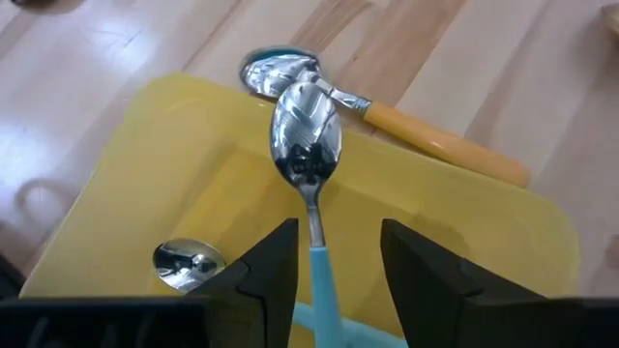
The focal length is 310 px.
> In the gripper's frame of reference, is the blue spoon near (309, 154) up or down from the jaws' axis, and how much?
up: 0.023 m
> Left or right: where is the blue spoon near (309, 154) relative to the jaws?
left
